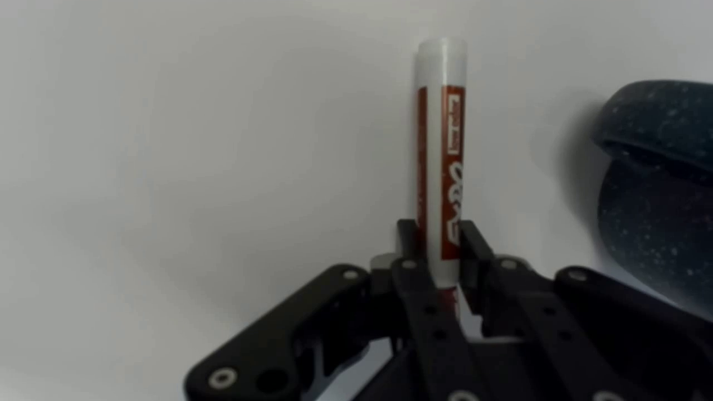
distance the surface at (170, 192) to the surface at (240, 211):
0.03 m
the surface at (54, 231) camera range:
0.16 m
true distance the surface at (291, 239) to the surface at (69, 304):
0.10 m
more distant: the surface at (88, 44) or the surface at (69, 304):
the surface at (69, 304)
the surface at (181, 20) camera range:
0.15 m
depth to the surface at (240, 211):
0.17 m
